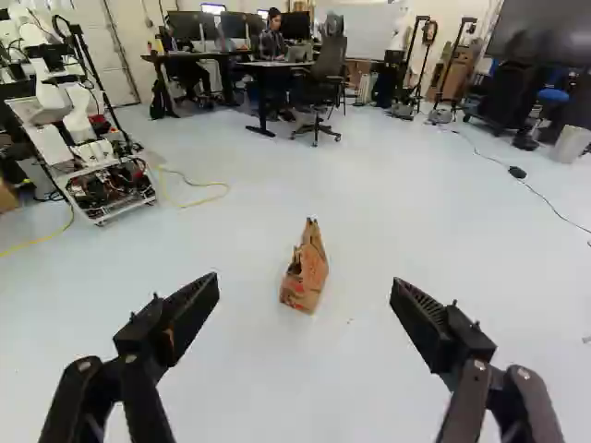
[request] Estimate depth: the spot at pixel [496, 125]. (Unit: m)
[reply] Approx. 3.41 meters.
[request] Is the spot at pixel [425, 40] located more distant from the camera compared to the spot at pixel [452, 162]? True or false?
[reply] True.
[request] From where this photo was taken, how far away is the spot at pixel [310, 112] in m?
[reply] Approx. 2.85 meters.
[request] Camera-to-spot at pixel [372, 201] range in m?
[reply] Approx. 1.88 meters.
[request] Which is more close to camera, the spot at pixel [252, 380] or the spot at pixel [554, 187]?
[reply] The spot at pixel [252, 380].
[request] Taking depth into account, what's the distance between the spot at pixel [496, 125] and the spot at pixel [252, 380] in m?
[reply] Approx. 4.68 meters.
